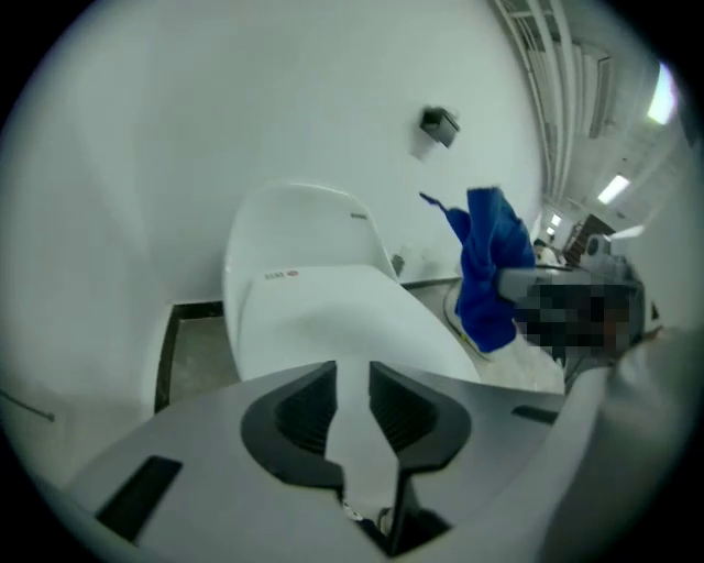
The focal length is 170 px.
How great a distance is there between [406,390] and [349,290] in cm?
26.7

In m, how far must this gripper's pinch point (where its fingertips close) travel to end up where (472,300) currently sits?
0.101

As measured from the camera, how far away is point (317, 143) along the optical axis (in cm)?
46.9

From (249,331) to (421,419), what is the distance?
0.786 feet

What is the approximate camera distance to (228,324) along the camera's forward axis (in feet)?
0.723

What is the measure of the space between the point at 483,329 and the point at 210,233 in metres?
0.742

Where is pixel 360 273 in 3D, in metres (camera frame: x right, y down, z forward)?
(0.021, -0.018, 0.402)

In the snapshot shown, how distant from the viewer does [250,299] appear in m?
0.255

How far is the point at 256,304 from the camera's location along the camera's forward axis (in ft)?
0.817

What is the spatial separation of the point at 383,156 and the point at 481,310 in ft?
2.404

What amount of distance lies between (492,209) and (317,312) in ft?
0.838

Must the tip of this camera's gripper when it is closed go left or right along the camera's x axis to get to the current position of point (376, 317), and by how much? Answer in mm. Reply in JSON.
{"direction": "right", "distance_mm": 38}

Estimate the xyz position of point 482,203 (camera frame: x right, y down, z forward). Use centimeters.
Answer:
(8.4, -5.0, 8.5)

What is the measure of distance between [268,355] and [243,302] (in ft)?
0.352

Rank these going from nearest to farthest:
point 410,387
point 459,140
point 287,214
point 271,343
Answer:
point 410,387 → point 271,343 → point 287,214 → point 459,140

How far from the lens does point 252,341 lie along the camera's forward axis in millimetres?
207

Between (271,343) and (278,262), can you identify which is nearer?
(271,343)

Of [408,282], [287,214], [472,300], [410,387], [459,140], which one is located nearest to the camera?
[410,387]

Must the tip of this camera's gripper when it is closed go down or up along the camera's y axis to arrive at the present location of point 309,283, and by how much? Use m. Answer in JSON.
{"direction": "up", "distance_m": 0.049}

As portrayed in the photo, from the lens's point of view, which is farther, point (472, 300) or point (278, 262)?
point (278, 262)

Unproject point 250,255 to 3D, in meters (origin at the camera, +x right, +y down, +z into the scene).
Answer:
(-0.195, -0.048, 0.288)

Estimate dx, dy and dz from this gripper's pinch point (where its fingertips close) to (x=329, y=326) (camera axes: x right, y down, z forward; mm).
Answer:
(-44, 19, 148)

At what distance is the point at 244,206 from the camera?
26.3cm

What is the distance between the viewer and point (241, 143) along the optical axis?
0.362 m

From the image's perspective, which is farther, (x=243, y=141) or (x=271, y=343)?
(x=243, y=141)

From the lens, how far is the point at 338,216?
39.8cm

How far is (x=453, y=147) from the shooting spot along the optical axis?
708 mm
